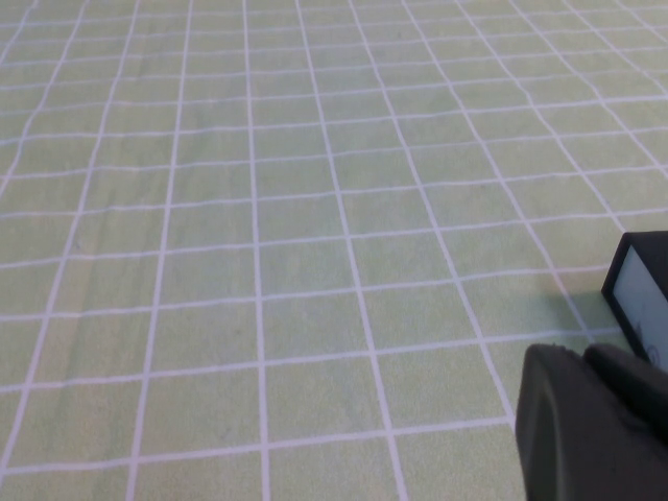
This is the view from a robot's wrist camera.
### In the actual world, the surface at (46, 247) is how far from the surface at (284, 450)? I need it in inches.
~7.1 inches

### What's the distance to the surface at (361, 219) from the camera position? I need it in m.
~0.355 meters

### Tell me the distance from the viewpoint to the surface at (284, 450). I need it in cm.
~24.9 centimeters

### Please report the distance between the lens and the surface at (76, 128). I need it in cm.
~42.9 centimeters

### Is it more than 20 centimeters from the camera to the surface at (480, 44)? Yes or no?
yes

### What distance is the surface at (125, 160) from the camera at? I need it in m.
~0.401 meters

